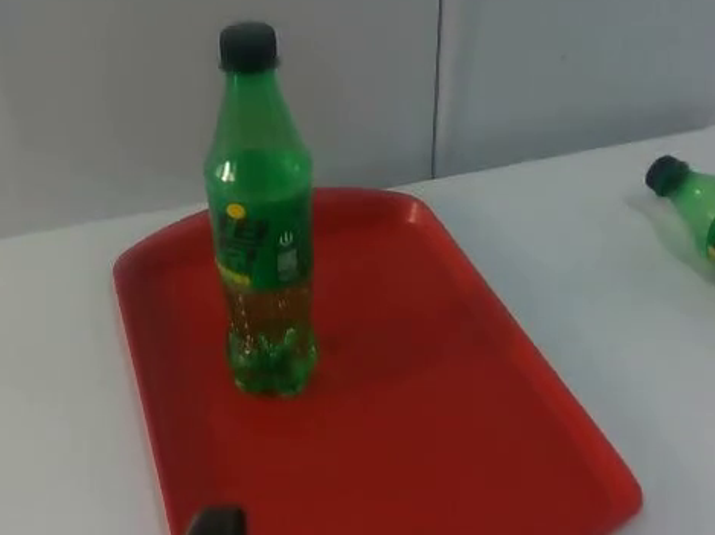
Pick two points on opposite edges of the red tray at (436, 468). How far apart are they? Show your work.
Real size ≈ 25.4 cm
Opposite edges: (153, 447), (543, 359)
Apparent size = √((543 - 153)² + (447 - 359)²) = 400 px
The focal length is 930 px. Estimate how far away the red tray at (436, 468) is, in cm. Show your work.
Depth = focal length · real size / apparent size = 930 · 25.4 / 400 = 59.1 cm
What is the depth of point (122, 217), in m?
0.784
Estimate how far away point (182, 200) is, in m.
0.793
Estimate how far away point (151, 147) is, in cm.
75.5
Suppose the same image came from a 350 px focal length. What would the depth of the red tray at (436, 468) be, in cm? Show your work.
Depth = focal length · real size / apparent size = 350 · 25.4 / 400 = 22.2 cm
